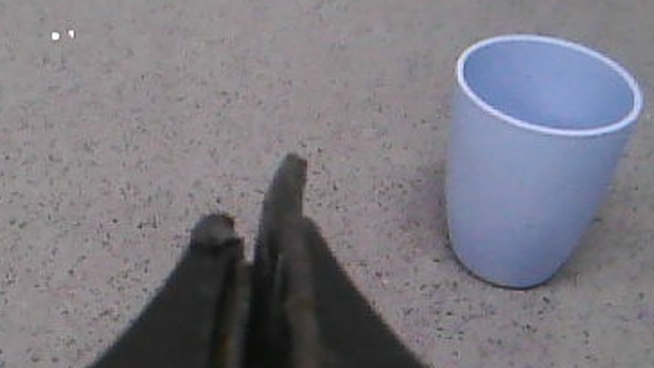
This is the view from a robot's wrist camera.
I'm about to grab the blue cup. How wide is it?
7.1 centimetres
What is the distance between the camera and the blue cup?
43.6 centimetres
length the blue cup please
11.9 centimetres
